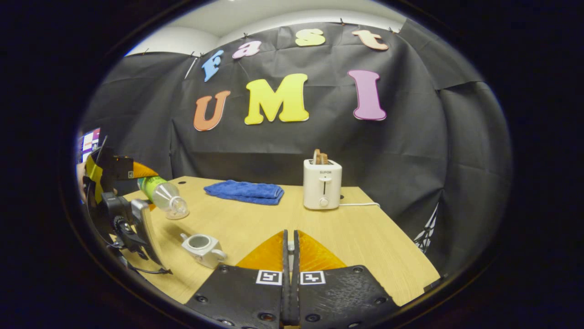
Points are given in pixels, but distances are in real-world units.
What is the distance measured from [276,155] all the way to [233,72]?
74.7 centimetres

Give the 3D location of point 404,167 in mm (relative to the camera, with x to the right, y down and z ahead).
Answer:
(538, -5, 560)

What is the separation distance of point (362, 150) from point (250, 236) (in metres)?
0.599

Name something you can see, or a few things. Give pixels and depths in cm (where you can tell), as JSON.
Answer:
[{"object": "bottle", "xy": [164, 194]}, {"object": "blue cloth", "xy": [244, 191], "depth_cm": 59.1}, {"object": "teapot", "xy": [203, 249], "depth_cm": 17.0}, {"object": "toaster", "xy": [322, 184], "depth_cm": 45.3}]

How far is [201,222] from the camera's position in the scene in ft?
1.137

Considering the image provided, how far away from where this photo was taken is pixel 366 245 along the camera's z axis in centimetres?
25.8

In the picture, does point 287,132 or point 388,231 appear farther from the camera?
point 287,132

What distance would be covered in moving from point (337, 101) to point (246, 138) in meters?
0.517

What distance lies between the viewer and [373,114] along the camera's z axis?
1.757 ft

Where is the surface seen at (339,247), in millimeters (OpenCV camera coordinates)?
(102, 200, 266)

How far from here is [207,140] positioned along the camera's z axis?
0.813 metres

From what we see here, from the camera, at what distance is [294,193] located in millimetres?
649

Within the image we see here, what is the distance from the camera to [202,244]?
0.201m

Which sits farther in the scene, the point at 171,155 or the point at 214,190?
the point at 171,155

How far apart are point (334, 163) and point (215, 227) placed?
46.4 centimetres

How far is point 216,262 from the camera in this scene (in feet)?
0.601

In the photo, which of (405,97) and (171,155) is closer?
(405,97)

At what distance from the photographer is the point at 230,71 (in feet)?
2.389
